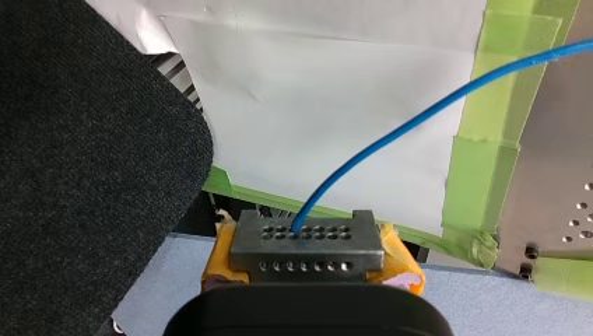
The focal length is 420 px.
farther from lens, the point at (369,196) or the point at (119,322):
The point at (119,322).
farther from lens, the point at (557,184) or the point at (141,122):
The point at (141,122).
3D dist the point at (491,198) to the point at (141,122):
31 centimeters.
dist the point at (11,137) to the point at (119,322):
43 centimeters.
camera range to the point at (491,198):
33 centimeters.
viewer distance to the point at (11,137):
32 centimeters.
